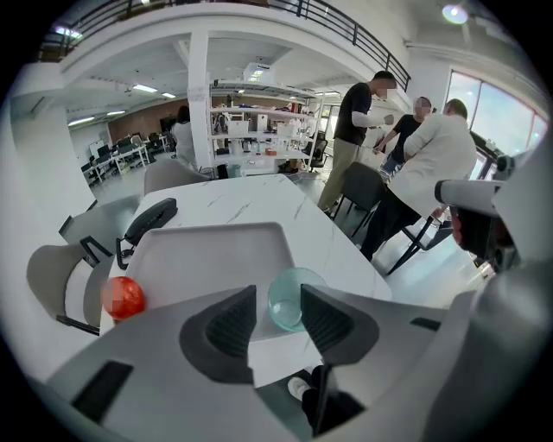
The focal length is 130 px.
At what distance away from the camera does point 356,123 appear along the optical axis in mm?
875

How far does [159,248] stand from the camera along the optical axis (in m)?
0.260

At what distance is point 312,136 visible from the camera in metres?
2.356

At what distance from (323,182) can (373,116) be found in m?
1.932

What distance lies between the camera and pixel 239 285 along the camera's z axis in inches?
9.22

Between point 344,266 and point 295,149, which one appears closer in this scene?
point 344,266

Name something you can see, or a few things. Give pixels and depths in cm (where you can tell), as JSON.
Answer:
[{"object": "tray", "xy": [208, 251], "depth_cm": 27.9}, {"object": "cup", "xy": [294, 298]}]

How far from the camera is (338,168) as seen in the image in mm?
1272

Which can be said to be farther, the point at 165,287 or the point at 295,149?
the point at 295,149

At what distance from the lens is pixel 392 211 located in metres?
0.746

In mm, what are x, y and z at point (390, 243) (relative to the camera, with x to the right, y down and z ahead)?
(1633, 312, 1494)

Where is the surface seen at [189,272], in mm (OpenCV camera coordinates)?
(-184, 107, 236)

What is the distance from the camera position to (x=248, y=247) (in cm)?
30.3

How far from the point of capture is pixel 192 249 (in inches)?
10.86

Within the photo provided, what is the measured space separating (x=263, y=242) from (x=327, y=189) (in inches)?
56.68

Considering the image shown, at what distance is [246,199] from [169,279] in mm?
351

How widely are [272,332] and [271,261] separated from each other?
0.468ft

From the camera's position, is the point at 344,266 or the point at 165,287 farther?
the point at 344,266
